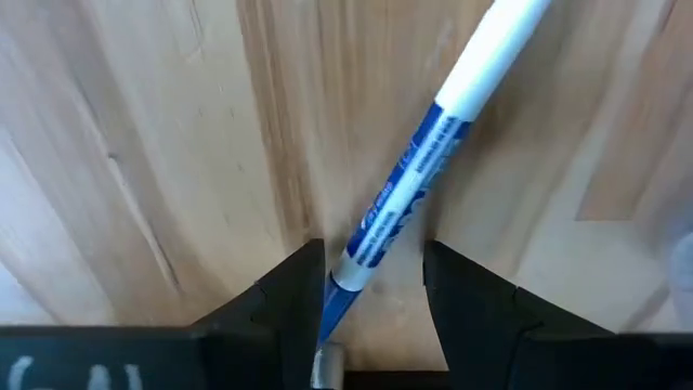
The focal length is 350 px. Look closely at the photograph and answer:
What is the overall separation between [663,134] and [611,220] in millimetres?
28

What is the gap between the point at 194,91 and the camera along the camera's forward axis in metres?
0.085

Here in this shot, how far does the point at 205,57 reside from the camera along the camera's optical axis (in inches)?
3.15

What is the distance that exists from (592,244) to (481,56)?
7.6cm

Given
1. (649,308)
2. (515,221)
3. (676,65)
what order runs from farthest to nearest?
(649,308)
(515,221)
(676,65)

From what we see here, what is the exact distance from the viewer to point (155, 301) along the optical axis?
0.422 ft

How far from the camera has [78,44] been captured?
0.259ft

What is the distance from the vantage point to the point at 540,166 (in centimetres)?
9.5

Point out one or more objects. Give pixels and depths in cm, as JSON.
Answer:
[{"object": "blue pen", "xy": [432, 163], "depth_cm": 8.5}]

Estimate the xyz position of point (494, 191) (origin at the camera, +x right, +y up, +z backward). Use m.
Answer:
(0.041, 0.002, -0.099)

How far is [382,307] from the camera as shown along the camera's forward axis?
0.421 ft

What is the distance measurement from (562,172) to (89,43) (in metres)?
0.122

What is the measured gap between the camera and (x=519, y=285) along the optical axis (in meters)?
0.121

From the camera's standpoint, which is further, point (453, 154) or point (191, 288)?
point (191, 288)

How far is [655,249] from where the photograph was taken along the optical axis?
11.0 cm

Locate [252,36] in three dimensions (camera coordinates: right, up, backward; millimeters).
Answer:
(-21, 36, -77)

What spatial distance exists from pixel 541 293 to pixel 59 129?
0.513ft

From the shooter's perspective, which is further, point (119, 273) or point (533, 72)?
point (119, 273)
